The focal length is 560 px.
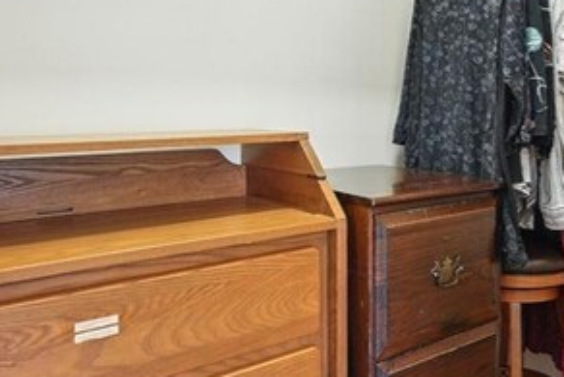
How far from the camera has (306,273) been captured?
1113mm

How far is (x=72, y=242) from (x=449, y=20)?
42.8 inches

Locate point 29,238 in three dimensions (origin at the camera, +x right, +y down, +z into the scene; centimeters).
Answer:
(-41, 8, 106)

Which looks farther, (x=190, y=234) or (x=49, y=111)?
(x=49, y=111)

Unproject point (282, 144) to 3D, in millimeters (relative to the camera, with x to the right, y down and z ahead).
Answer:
(8, -102, 1265)

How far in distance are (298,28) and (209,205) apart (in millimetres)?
579

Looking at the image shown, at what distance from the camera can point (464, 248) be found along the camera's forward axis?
1.28 meters

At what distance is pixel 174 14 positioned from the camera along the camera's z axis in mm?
1388

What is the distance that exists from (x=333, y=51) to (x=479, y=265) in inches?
29.3

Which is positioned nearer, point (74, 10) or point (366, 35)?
point (74, 10)

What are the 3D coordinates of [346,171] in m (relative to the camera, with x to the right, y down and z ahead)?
(0.19, -0.05, 1.60)

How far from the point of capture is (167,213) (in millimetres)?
1249

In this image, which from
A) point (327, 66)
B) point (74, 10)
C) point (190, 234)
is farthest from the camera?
point (327, 66)

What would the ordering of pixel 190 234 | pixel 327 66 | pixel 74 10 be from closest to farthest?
1. pixel 190 234
2. pixel 74 10
3. pixel 327 66

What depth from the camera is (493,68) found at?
1.33 meters

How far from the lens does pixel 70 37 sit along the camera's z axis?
4.24 ft

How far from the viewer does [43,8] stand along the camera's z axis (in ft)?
4.12

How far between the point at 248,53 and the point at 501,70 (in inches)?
26.2

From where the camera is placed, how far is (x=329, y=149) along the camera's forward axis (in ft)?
5.47

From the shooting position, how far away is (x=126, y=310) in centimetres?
96

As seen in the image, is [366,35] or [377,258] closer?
[377,258]

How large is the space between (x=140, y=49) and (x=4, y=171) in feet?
1.26

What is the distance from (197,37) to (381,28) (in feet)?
1.98
